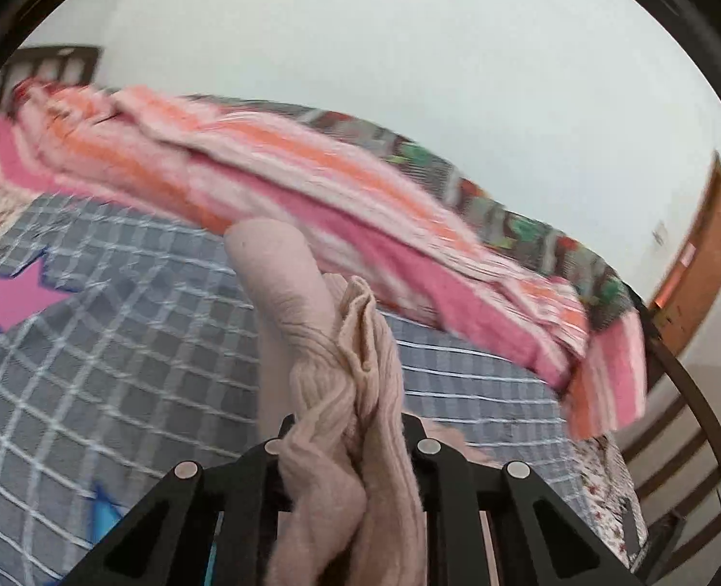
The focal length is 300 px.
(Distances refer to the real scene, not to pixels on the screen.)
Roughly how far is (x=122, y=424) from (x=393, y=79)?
2.385 feet

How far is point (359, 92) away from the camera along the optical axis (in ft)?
1.777

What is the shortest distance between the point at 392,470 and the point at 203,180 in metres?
0.443

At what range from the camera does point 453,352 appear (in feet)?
1.436

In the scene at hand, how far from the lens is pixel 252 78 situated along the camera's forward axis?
1.746 ft

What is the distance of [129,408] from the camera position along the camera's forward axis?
171 millimetres

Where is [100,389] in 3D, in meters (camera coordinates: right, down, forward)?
(-0.216, 0.075, 0.165)

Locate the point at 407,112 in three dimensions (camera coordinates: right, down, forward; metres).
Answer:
(0.104, -0.392, 0.550)

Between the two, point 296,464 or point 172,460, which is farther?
point 172,460

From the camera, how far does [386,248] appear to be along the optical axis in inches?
16.70

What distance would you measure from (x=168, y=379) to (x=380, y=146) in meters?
0.490

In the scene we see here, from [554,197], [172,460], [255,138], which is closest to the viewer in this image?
[172,460]

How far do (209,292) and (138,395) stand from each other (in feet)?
0.564

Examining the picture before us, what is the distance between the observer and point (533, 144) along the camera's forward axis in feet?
1.835

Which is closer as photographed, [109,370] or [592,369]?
[109,370]

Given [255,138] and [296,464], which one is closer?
[296,464]

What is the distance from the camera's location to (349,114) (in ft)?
1.831

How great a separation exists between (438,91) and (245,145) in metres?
0.440

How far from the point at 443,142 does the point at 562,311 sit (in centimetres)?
43.2

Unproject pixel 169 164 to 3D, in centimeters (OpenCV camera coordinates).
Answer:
(-29.0, -20.4, 35.6)

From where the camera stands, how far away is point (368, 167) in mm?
438

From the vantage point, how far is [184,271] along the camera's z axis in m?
0.329

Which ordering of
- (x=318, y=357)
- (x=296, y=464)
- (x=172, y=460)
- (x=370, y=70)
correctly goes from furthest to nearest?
1. (x=370, y=70)
2. (x=172, y=460)
3. (x=318, y=357)
4. (x=296, y=464)
